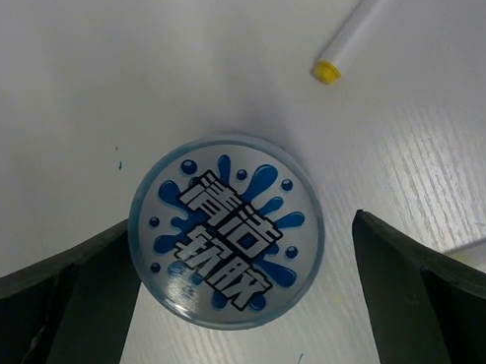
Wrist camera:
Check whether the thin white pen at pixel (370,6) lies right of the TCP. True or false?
True.

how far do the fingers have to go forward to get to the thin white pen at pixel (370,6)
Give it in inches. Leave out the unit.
3.7

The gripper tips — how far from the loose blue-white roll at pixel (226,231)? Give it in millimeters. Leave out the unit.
31

